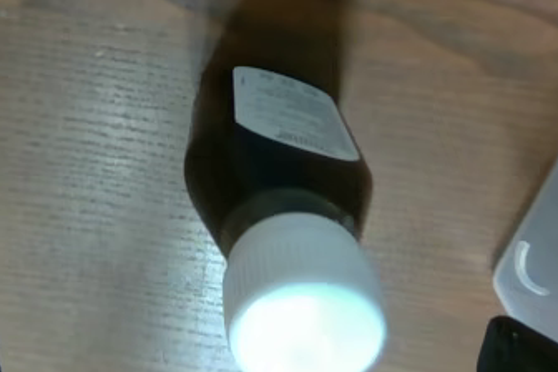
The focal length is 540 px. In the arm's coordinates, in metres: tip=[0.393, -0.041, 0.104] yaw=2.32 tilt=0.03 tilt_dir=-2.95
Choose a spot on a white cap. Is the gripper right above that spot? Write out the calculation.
White cap: at (304, 304)
Where the gripper would land: (219, 334)
Error right in the picture ≈ 0.015 m
Error up in the picture ≈ 0.009 m
Picture right, in the arm's axes = (cos(yaw), sin(yaw)) = (cos(2.32), sin(2.32)) = (-0.681, 0.732)
Picture up, in the arm's axes = (-sin(yaw), cos(yaw)) = (-0.732, -0.681)
Move = error right × picture right + error up × picture up = 0.015 × (-0.681, 0.732) + 0.009 × (-0.732, -0.681) = (-0.017, 0.005) m
New position = tip + move = (0.393, -0.041) + (-0.017, 0.005) = (0.376, -0.036) m
Length of the move = √((-0.017)² + 0.005²) = 0.018 m
Lined up (within 0.02 m)? 0.018 < 0.02, so yes
